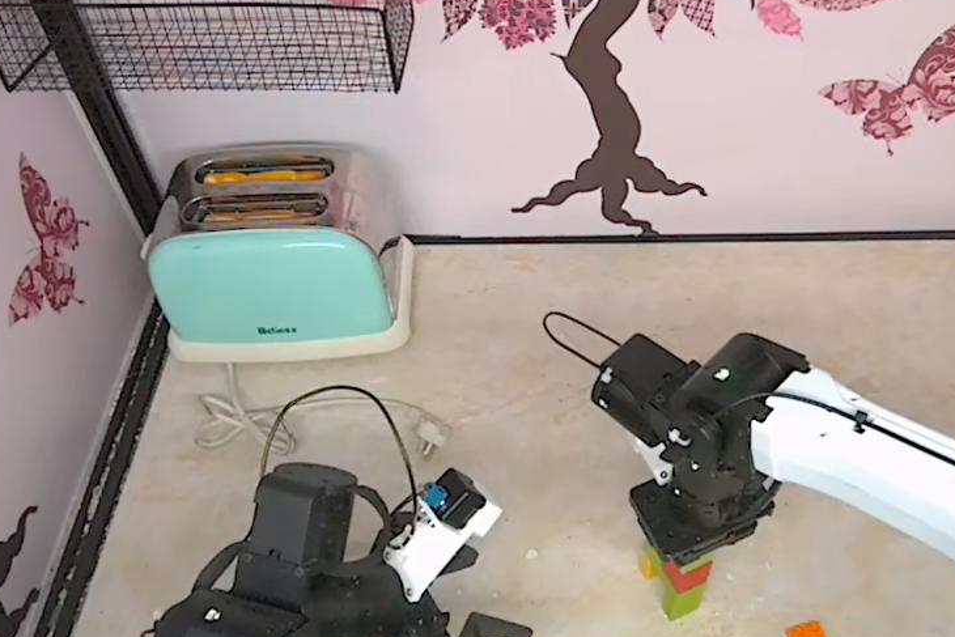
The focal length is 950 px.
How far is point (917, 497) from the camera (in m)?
0.526
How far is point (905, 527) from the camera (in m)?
0.548
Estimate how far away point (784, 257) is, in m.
1.223
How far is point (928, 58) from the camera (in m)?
1.086
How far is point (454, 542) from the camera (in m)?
0.682
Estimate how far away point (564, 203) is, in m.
1.236
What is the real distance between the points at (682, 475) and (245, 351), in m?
0.629
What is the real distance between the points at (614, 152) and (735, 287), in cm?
22.7
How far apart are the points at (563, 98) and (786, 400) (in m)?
0.643
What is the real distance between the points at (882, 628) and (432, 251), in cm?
69.1
